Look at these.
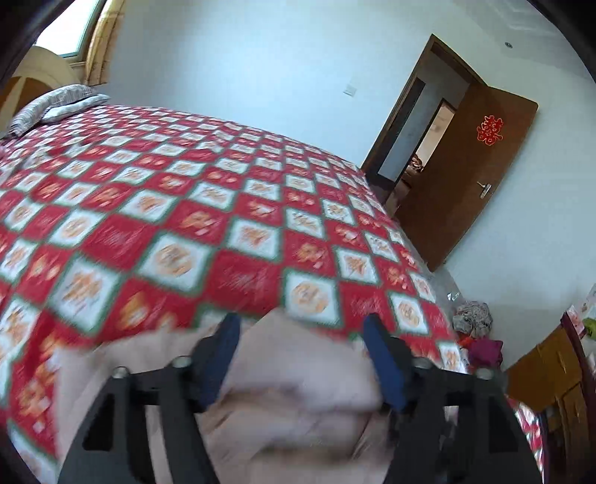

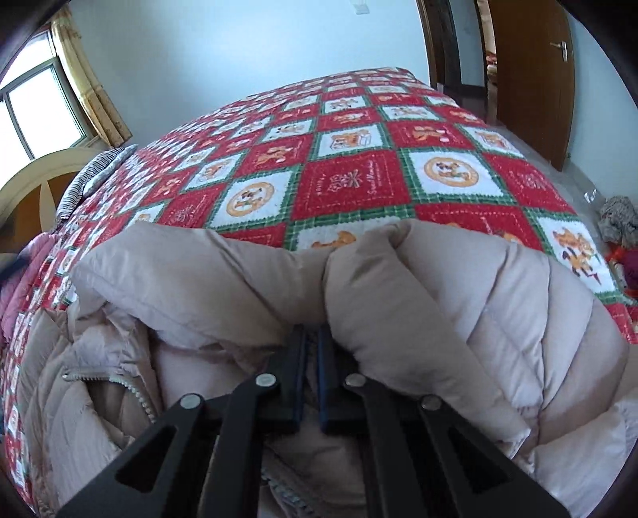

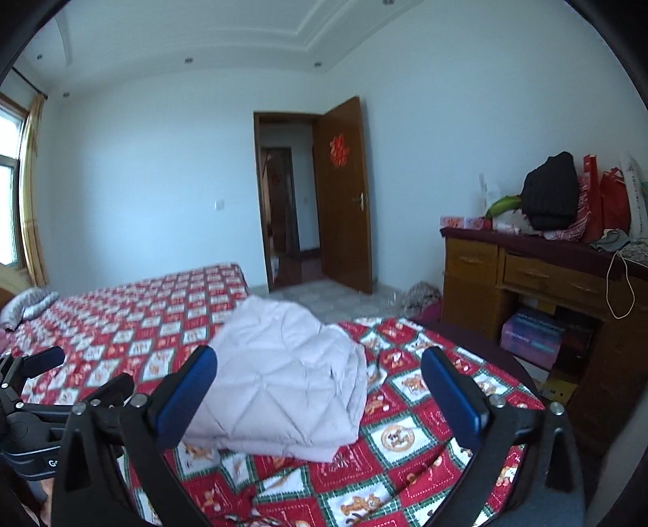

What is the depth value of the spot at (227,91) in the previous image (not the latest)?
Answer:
1.40 m.
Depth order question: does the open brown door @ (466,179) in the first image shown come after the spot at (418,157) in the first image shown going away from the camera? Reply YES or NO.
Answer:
NO.
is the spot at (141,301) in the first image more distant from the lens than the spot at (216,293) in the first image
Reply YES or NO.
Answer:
NO.
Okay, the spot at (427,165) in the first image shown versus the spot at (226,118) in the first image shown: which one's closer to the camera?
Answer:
The spot at (226,118) in the first image shown.
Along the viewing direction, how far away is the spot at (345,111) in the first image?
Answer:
1.59 m.
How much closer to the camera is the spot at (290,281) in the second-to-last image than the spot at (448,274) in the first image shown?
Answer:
1.62 m.
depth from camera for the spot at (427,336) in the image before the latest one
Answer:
0.08 m.
